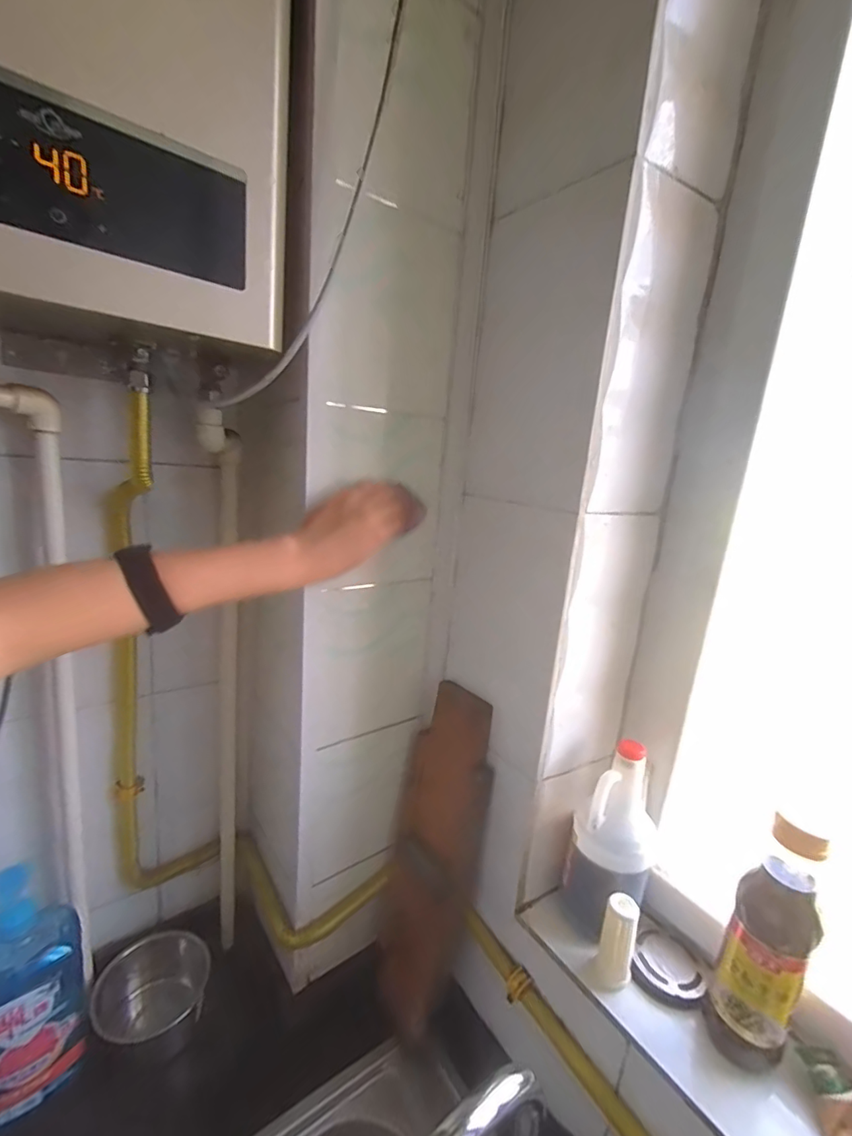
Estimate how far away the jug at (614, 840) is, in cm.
54.0
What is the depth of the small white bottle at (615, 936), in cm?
48.9
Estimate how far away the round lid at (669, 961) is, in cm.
51.2
